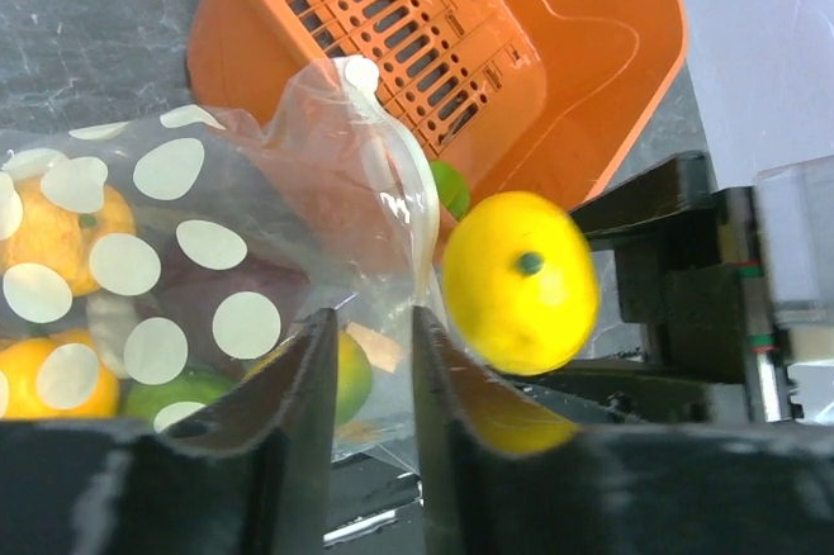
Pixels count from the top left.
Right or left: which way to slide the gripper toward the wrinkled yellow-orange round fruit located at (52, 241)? To center on the wrinkled yellow-orange round fruit located at (52, 241), the arm must translate left.
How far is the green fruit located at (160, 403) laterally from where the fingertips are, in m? I need to move sideways to line up with the green fruit located at (160, 403), and the move is 0.092 metres to the left.
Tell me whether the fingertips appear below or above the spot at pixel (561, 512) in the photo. The fingertips appear above the spot at pixel (561, 512) in the photo.
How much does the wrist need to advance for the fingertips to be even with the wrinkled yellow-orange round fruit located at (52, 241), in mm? Counting only the direction the gripper points, the wrinkled yellow-orange round fruit located at (52, 241) is ahead of the jaw tips by 66 millimetres.
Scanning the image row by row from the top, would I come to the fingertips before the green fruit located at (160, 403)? Yes.
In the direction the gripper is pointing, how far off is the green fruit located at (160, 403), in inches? The approach-axis offset between the TCP and the green fruit located at (160, 403) is 0.7 inches.
